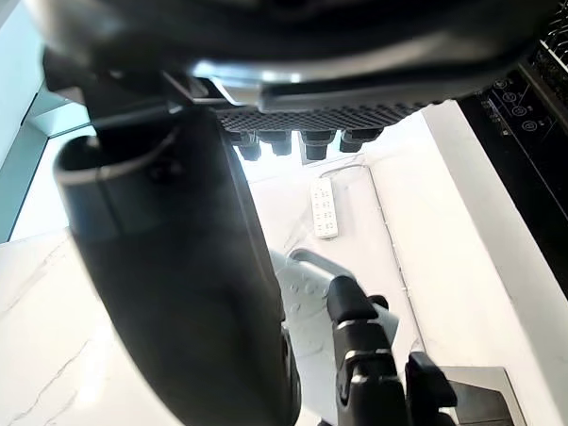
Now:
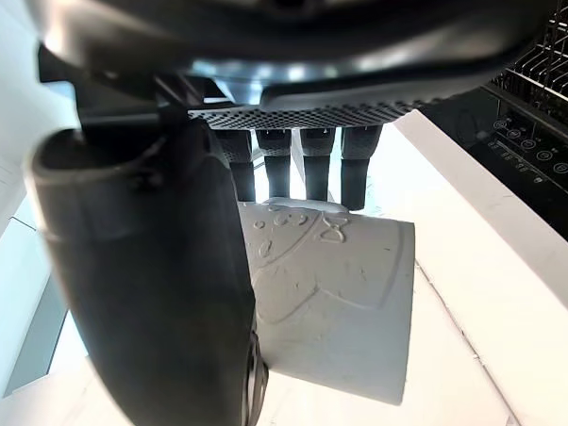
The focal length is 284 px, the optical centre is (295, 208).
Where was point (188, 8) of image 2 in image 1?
on the gripper
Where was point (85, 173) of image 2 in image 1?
on the gripper
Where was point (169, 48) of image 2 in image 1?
on the gripper
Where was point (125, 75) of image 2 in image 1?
on the gripper
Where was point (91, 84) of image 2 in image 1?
on the gripper
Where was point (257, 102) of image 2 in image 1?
on the gripper
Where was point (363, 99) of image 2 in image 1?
on the gripper
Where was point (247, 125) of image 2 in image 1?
on the gripper
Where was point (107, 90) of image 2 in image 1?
on the gripper
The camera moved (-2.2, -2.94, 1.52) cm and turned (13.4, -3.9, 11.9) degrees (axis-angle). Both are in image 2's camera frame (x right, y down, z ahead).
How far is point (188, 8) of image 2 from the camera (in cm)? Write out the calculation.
In image 1: it moves with the camera, so can't triangulate
Estimated depth ≈ 4.2 cm
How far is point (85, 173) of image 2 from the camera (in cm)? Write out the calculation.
In image 1: it moves with the camera, so can't triangulate
Estimated depth ≈ 4.0 cm
